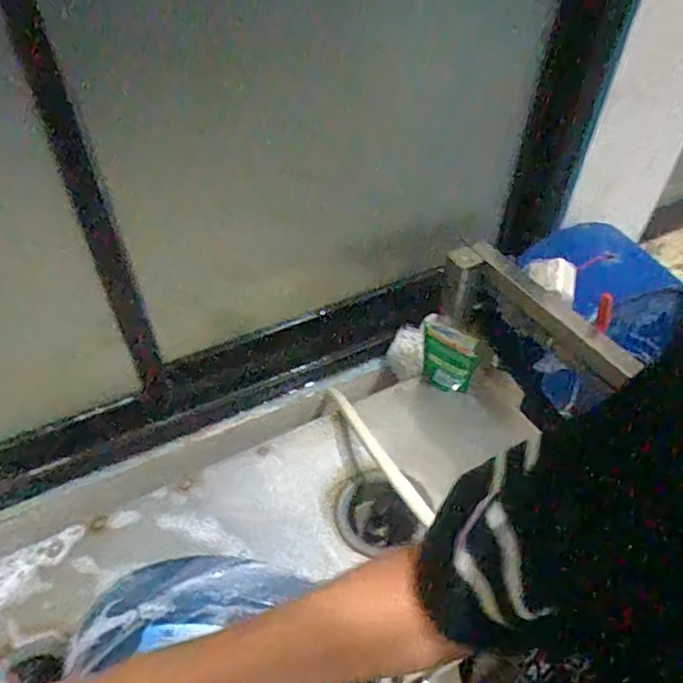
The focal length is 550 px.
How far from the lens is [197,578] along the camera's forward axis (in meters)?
0.43

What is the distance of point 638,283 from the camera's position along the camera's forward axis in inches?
32.12

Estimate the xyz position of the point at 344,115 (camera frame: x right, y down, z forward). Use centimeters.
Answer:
(0.3, -24.6, 60.3)

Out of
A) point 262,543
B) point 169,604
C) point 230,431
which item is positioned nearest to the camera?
point 169,604

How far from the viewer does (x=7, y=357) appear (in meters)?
0.73

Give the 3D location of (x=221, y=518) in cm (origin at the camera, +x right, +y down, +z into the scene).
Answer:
(-16.0, 23.6, 74.0)

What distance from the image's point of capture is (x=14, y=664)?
61.0cm

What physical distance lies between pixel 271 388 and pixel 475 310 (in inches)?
13.73

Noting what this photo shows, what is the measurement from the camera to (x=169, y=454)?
85.4cm

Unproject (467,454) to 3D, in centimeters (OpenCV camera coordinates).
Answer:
(18.3, 16.4, 80.5)

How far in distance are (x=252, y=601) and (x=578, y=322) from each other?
1.767 feet

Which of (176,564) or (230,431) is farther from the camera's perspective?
(230,431)

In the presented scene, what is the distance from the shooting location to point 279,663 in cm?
33.4

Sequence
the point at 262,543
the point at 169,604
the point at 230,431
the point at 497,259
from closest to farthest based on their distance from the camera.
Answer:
1. the point at 169,604
2. the point at 262,543
3. the point at 497,259
4. the point at 230,431

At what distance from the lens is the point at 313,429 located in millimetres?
831

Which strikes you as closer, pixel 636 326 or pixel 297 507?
pixel 297 507

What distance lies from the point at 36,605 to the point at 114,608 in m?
0.33

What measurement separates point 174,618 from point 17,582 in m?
0.41

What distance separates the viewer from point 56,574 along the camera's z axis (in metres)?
0.70

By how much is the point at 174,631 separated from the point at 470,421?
542 millimetres

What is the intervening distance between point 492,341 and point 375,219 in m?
0.26

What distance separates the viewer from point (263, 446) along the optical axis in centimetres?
81.2

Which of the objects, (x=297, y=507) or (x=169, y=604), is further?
(x=297, y=507)
